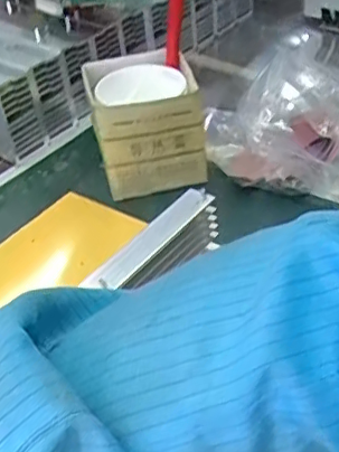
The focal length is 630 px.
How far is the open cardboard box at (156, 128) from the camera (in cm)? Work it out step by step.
Endpoints: (136, 53), (165, 191)
True size ≈ 14.8 cm
Apparent size = √((165 - 136)² + (191 - 53)²) = 141 px
Depth = focal length × true size / apparent size = 630 × 14.8 / 141 = 66.1 cm
